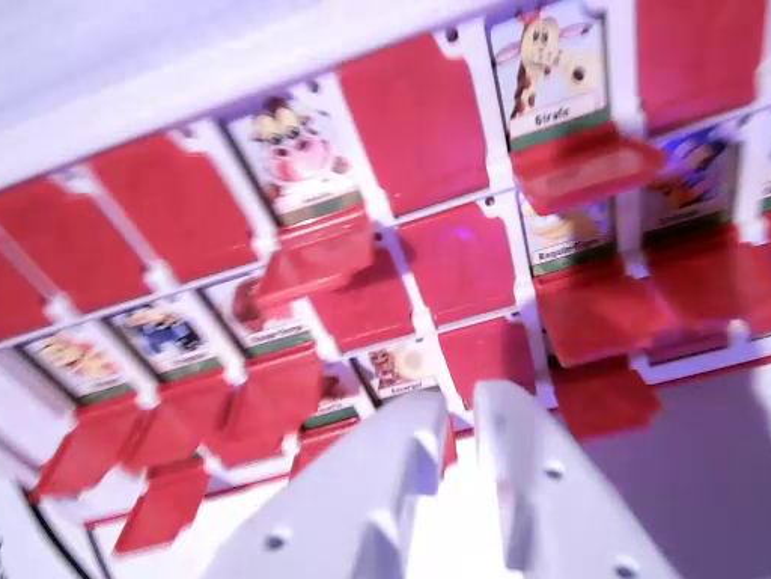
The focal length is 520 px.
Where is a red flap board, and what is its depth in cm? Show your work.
Position in the image: (408, 94)
Opposite edges: (394, 45), (445, 200)
Size in the image = sqrt((445 - 394)^2 + (200 - 45)^2) = 163 px
True size: about 3.6 cm
Depth = focal length * true size / size in the image = 520 * 3.6 / 163 = 11.5 cm
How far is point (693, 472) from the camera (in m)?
0.185
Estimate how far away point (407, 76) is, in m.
0.113
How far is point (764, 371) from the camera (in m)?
0.183
